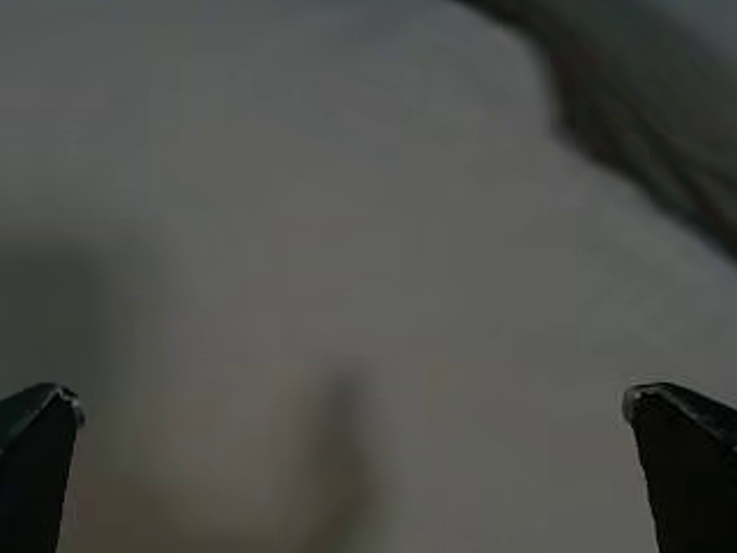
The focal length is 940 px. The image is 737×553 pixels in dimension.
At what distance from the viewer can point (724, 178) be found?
1.780 ft

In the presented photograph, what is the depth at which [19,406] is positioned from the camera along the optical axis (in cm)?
9.8

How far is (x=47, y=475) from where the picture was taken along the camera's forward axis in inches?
3.87

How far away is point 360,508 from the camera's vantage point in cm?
19.2

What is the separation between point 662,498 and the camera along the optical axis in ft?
0.343

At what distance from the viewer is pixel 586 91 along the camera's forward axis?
2.001 feet
